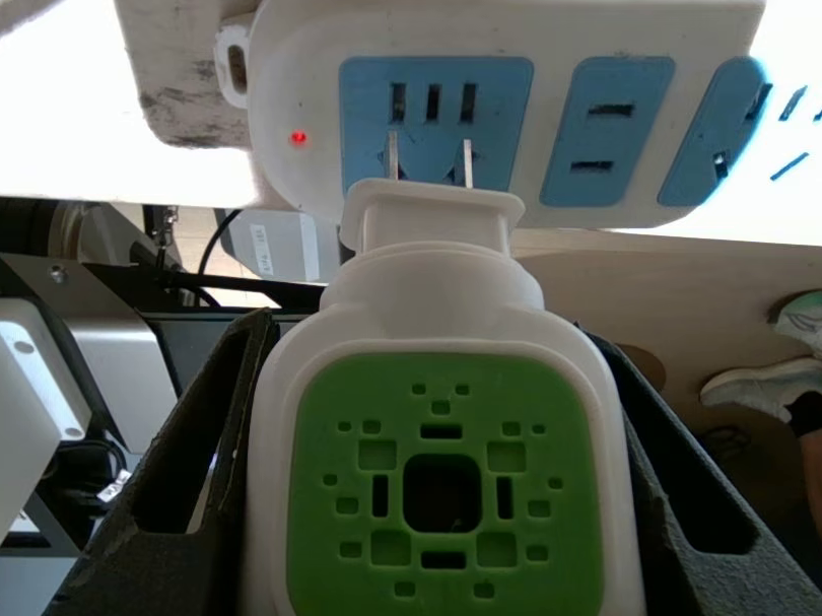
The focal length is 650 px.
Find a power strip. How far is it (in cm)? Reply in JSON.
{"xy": [291, 61], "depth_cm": 13.0}
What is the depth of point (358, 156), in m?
0.146
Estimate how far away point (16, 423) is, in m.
0.418
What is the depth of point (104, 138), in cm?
19.6
